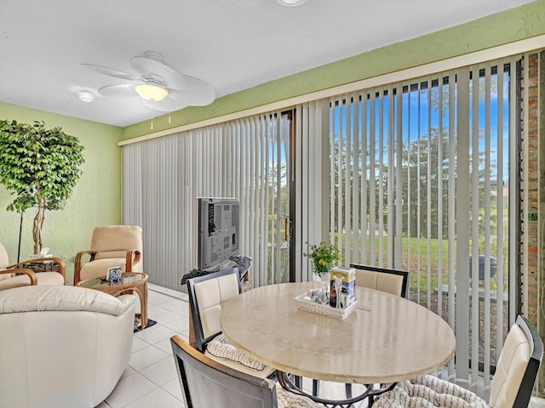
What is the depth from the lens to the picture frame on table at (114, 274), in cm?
301.0
